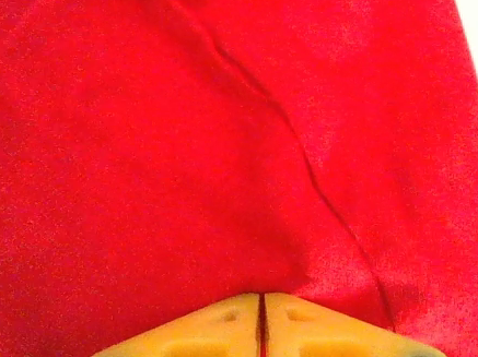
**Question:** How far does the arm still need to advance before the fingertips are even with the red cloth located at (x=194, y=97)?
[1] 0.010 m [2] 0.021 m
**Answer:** [2] 0.021 m

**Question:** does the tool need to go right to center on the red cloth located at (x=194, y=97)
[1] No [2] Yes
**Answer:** [1] No

